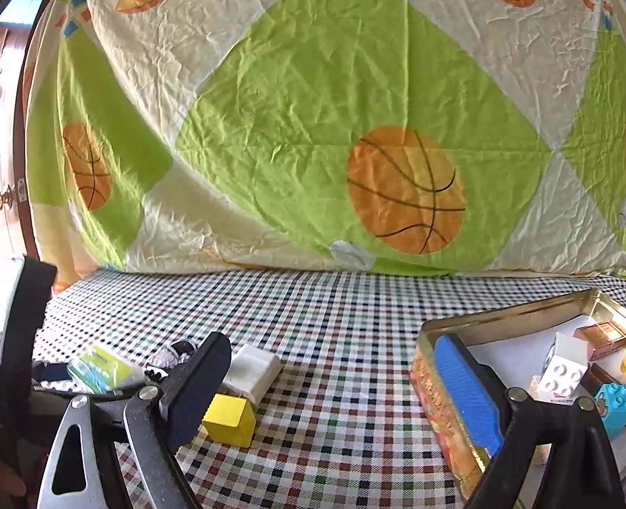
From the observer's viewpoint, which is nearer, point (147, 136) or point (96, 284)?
point (147, 136)

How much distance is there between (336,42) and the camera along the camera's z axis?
0.259 m

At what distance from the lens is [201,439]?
157mm

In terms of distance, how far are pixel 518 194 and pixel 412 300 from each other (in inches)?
8.47

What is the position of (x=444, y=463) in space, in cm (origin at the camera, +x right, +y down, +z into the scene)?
(8.5, 14.0, 12.9)

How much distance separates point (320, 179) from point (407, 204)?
0.361ft

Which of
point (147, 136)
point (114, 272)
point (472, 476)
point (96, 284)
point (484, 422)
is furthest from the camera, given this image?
point (114, 272)

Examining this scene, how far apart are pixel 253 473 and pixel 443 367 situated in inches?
5.51

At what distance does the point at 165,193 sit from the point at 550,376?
49.5 cm

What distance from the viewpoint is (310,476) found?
13.3 cm

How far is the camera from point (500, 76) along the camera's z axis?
0.245 meters

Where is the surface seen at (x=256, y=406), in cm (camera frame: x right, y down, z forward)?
(-4.6, 11.8, 19.0)

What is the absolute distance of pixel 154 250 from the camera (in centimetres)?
39.3

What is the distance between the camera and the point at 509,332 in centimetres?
21.7

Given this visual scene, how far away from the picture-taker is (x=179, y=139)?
1.073ft

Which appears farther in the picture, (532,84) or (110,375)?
(532,84)

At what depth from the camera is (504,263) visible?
34.1cm

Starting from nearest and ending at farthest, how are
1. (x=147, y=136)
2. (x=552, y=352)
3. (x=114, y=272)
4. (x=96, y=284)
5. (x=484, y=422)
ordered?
(x=484, y=422) < (x=552, y=352) < (x=147, y=136) < (x=96, y=284) < (x=114, y=272)

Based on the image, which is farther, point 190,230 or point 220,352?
point 190,230

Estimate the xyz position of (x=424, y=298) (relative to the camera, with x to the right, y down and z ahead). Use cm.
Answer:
(14.3, 5.6, 33.1)

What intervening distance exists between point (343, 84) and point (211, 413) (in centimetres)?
34.4

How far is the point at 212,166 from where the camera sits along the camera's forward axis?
338mm

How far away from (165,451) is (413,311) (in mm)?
304
